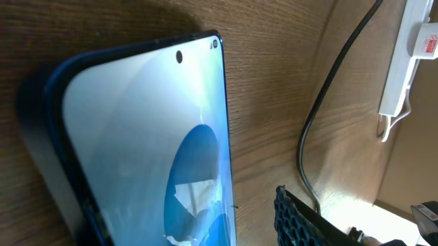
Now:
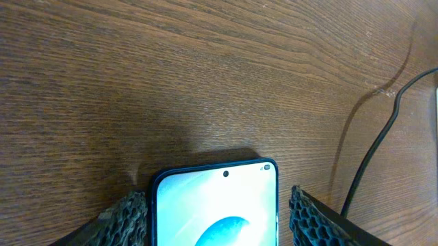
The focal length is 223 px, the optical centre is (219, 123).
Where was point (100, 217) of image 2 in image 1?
on the gripper
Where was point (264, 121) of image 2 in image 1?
out of view
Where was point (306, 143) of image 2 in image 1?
[296, 2]
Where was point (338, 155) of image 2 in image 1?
[322, 29]
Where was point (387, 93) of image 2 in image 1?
out of view
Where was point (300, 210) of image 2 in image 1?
on the gripper
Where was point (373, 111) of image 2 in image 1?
out of view
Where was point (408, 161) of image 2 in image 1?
[372, 58]
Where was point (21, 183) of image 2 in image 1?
out of view
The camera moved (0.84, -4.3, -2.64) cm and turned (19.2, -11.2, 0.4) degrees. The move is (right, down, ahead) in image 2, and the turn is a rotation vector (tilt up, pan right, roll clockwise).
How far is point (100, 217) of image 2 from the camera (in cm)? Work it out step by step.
In image 1: it moves with the camera, so can't triangulate
Depth by eye ≈ 6.8 cm
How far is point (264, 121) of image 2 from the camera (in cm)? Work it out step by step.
In image 1: out of view, so can't triangulate
Depth by eye ≈ 14.3 cm
